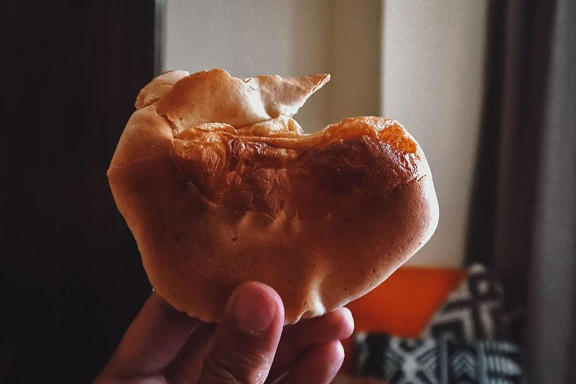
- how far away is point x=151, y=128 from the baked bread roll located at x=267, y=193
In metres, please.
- approx. 0.047m
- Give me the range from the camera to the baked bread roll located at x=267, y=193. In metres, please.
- approx. 0.215m
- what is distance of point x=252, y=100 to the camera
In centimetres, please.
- approx. 23.0cm
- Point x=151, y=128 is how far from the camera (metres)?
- approx. 0.215m
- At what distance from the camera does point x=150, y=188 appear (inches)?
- approx. 8.4in
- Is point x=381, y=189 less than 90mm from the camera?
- no
